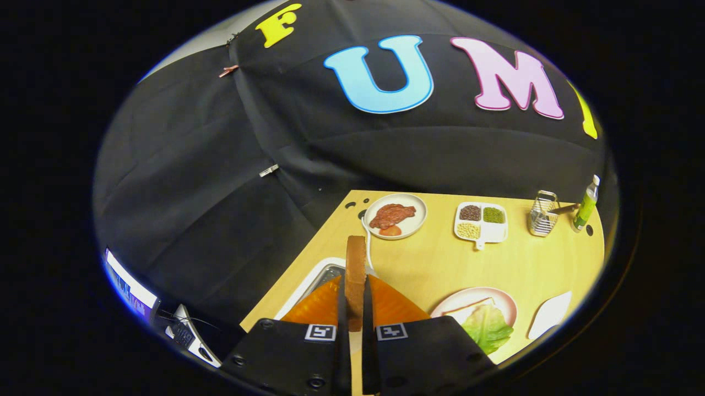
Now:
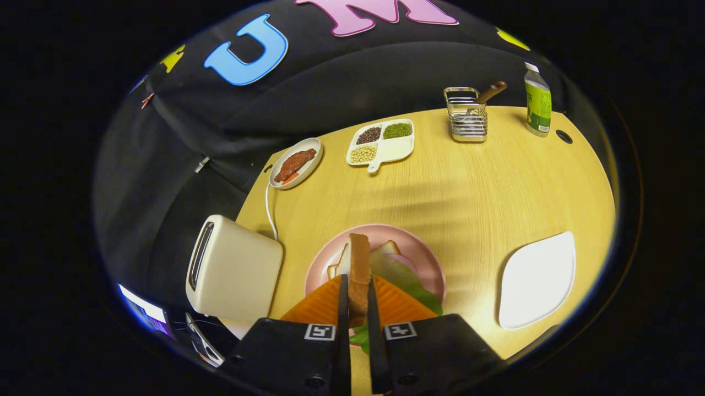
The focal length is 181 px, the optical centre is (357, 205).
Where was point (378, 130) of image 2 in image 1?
[477, 209]
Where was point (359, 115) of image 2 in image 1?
[455, 183]
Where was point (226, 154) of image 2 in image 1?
[298, 170]
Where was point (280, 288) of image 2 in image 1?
hidden
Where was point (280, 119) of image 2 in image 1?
[381, 161]
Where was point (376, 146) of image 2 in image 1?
[479, 226]
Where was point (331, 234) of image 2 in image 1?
[443, 293]
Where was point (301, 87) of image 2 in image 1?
[421, 142]
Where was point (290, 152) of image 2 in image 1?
[385, 200]
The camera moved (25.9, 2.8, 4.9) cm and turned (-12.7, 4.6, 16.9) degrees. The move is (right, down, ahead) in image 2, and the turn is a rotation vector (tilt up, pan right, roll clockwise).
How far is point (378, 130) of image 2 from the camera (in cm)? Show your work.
In image 1: (477, 209)
Lens distortion: too large to triangulate
Depth by eye ~ 43.8 cm
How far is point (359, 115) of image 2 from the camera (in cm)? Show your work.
In image 1: (455, 183)
Lens distortion: too large to triangulate
Depth by eye ~ 54.0 cm
